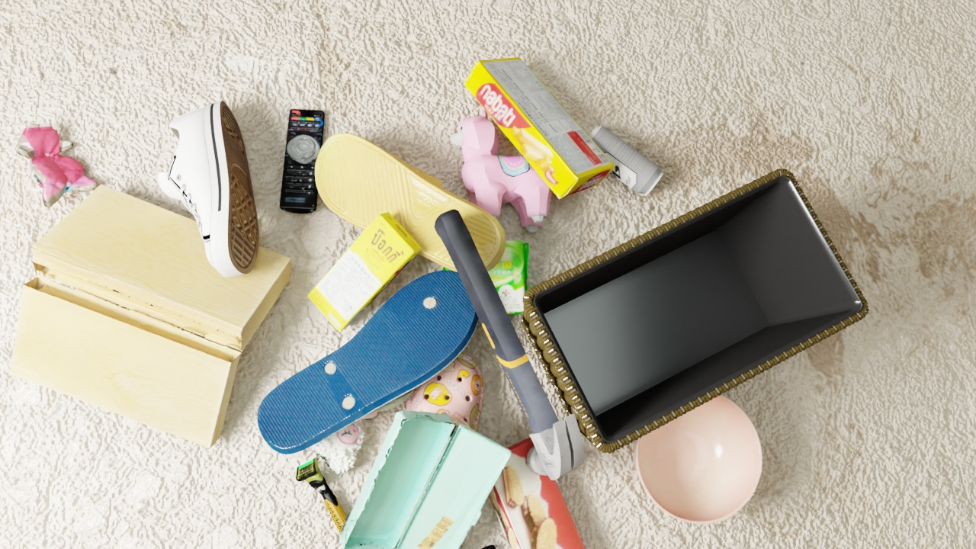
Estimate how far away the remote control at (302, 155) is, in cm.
89.5
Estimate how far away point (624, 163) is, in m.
0.90
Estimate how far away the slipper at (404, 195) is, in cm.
86.1
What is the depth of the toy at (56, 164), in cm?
85.7
